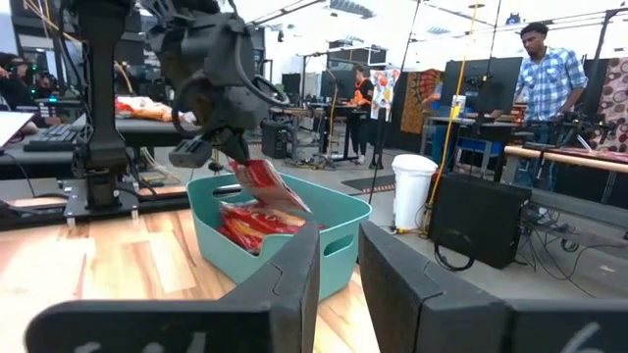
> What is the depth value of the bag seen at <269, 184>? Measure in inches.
About 19.5 in.
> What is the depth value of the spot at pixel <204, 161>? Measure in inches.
About 16.4 in.
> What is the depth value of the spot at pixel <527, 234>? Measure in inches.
About 96.0 in.
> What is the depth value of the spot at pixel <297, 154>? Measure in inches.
About 198.3 in.
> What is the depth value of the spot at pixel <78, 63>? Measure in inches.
About 22.4 in.
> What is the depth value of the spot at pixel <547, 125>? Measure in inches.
About 102.7 in.
